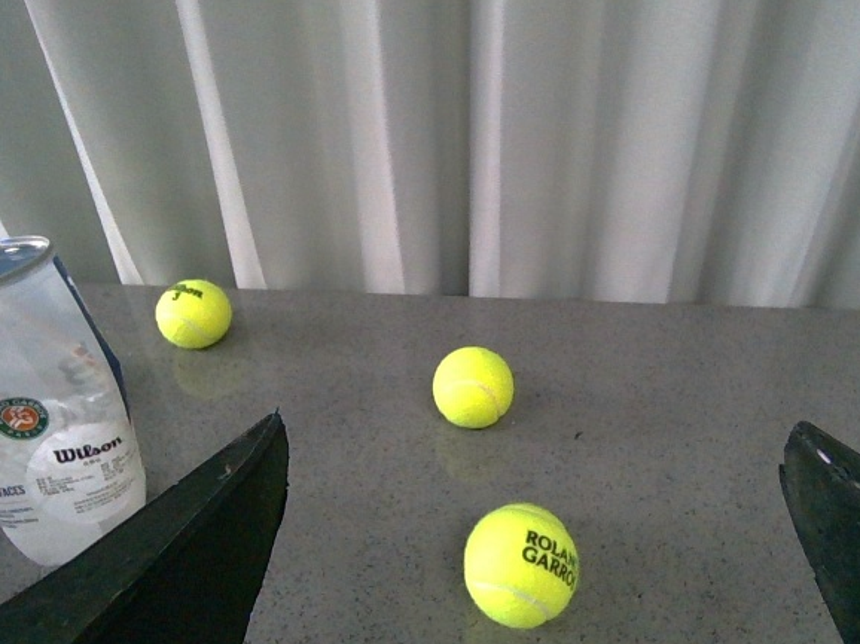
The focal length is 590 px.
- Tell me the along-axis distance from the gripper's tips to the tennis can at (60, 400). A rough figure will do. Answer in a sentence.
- In the gripper's forward direction, the gap from the tips to the tennis can at (60, 400) measures 17 cm.
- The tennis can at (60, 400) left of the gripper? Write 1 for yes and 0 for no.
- 1
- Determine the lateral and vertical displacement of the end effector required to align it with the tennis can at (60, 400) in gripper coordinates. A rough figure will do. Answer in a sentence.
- To center the tennis can at (60, 400) on the tool axis, the gripper moves 24 cm left and 14 cm down.
